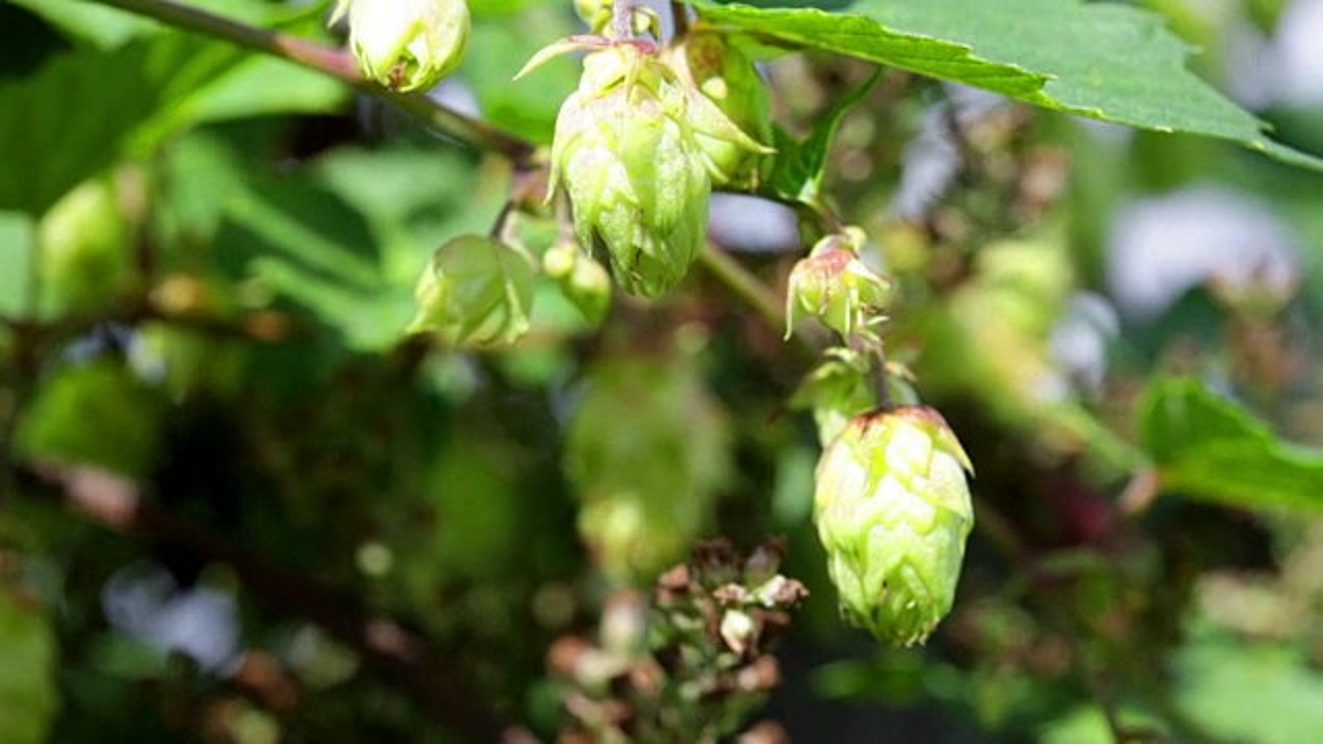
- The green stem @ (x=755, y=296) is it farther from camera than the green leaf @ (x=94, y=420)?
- Nope
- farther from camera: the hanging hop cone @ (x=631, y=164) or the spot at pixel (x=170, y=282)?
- The spot at pixel (x=170, y=282)
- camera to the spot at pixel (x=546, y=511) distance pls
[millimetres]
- 631 mm
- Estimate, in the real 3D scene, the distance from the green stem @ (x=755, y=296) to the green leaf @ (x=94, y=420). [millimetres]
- 204 mm
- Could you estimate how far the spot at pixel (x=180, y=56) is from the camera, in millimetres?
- 479 mm
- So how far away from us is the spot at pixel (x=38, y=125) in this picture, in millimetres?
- 512 mm
